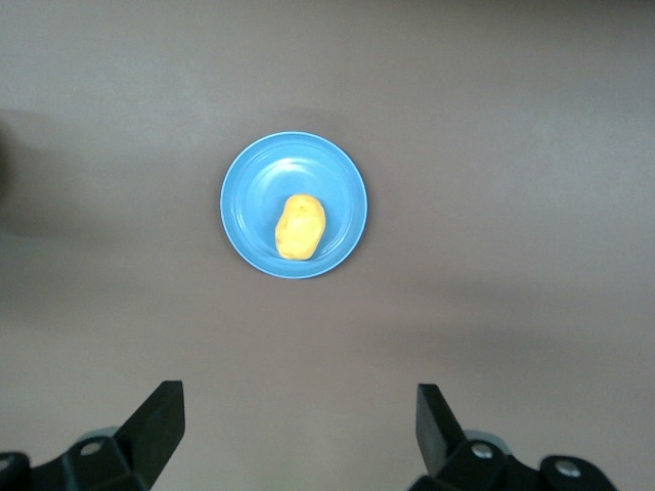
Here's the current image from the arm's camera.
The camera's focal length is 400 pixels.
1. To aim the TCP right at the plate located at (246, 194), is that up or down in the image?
up
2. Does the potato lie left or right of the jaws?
left
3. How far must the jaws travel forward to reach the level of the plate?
about 39.1 centimeters
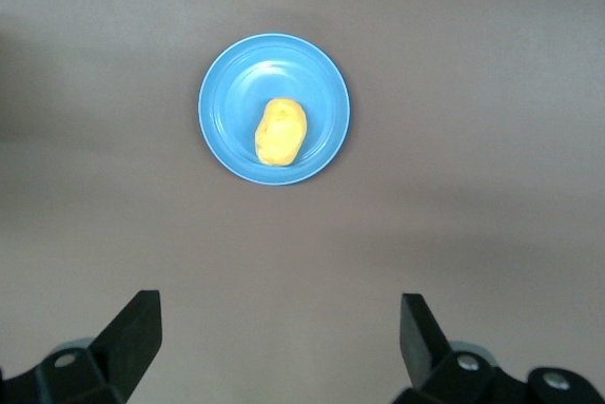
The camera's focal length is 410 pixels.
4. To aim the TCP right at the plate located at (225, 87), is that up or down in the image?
up
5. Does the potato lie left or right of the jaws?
left
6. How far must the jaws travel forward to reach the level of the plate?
about 39.0 centimeters
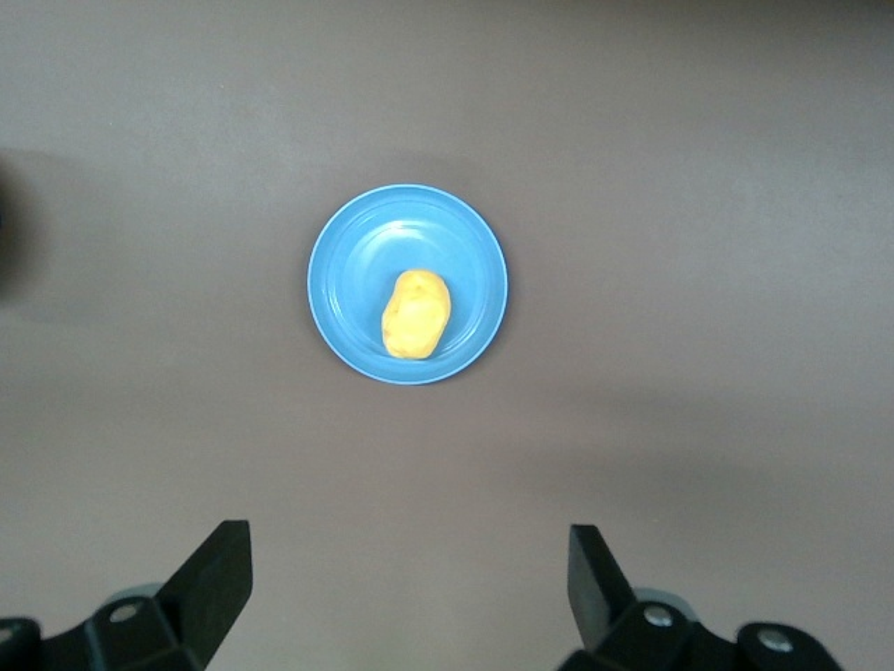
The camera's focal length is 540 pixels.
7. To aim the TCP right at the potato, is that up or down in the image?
up
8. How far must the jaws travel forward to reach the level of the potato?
about 35.5 centimeters
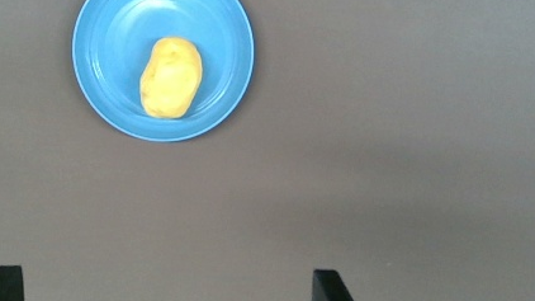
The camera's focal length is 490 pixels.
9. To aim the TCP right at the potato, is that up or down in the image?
up
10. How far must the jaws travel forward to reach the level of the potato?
about 35.5 centimeters
